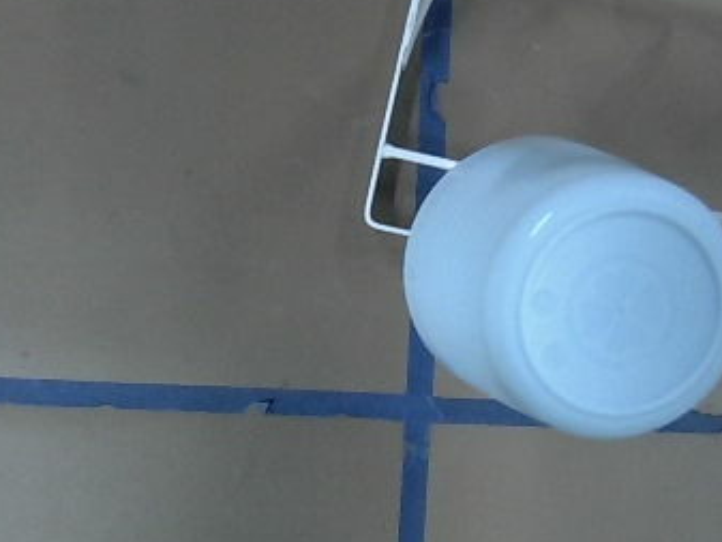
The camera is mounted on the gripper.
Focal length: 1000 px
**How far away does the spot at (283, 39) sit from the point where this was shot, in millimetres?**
It's about 364 millimetres away.

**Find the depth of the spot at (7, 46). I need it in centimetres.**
It's about 36 centimetres away.

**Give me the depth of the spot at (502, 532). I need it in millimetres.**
Looks like 374 millimetres.

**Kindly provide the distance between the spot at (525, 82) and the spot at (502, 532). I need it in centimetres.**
I'd say 17 centimetres.

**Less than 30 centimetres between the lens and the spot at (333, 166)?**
nope

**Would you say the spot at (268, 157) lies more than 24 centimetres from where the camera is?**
yep

